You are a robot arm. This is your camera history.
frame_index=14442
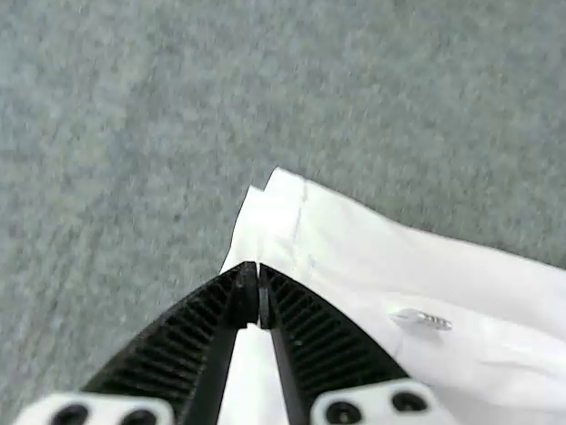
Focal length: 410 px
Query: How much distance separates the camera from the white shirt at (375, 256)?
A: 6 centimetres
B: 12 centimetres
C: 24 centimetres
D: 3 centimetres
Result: C: 24 centimetres
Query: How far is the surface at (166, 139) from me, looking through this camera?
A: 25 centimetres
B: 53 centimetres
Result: A: 25 centimetres
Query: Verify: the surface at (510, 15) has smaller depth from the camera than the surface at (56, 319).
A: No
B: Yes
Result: A: No
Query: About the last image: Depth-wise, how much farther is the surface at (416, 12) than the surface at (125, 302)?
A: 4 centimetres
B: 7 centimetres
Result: B: 7 centimetres
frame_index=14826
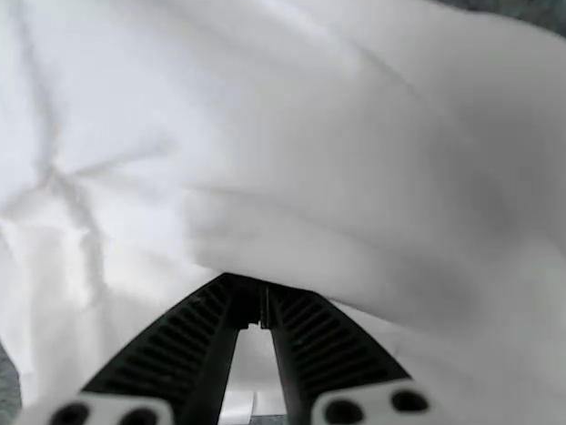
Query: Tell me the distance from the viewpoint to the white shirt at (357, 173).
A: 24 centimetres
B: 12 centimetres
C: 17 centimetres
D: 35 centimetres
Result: B: 12 centimetres
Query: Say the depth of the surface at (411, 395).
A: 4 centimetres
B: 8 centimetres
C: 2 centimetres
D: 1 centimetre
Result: B: 8 centimetres
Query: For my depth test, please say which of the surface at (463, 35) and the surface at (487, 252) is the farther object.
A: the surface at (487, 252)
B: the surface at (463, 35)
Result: A: the surface at (487, 252)
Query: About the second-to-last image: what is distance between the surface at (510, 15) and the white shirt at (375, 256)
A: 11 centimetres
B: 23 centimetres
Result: B: 23 centimetres
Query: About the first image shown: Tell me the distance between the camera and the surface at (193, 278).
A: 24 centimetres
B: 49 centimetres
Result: A: 24 centimetres
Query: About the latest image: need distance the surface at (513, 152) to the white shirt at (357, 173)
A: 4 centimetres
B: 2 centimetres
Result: A: 4 centimetres
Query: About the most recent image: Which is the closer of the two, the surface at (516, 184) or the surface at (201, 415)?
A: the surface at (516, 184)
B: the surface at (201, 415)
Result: B: the surface at (201, 415)
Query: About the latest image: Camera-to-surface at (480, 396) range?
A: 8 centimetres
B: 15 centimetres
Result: B: 15 centimetres
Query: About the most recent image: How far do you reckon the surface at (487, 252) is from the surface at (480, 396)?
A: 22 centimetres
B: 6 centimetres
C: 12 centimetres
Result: B: 6 centimetres
